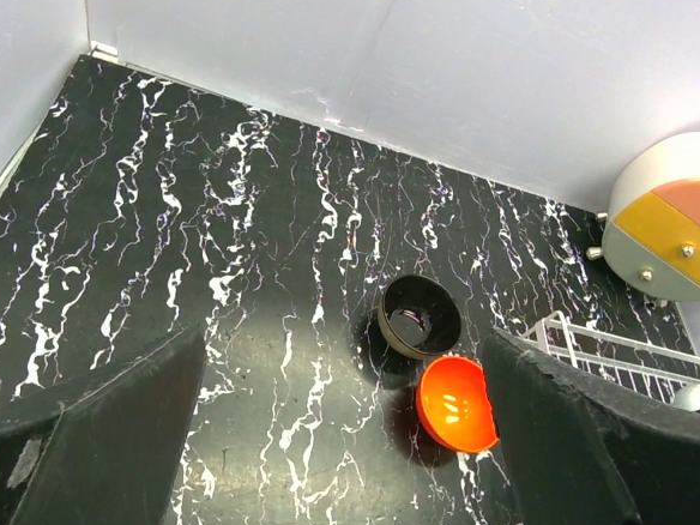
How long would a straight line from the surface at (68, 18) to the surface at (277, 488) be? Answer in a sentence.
The distance from the surface at (68, 18) to the surface at (277, 488) is 66 centimetres.
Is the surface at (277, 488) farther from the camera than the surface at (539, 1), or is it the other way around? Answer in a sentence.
Checking the surface at (277, 488) against the surface at (539, 1), the farther from the camera turns out to be the surface at (539, 1).
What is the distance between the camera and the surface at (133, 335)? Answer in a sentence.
From where the picture was taken, the surface at (133, 335) is about 50 centimetres away.
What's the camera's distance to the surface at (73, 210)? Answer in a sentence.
In this image, the depth of the surface at (73, 210) is roughly 55 centimetres.
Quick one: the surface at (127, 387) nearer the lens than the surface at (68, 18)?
Yep.
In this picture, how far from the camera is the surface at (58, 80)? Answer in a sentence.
In camera coordinates, the surface at (58, 80) has a depth of 64 centimetres.
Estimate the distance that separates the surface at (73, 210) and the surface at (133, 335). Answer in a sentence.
In the real scene, the surface at (73, 210) and the surface at (133, 335) are separated by 18 centimetres, point to point.
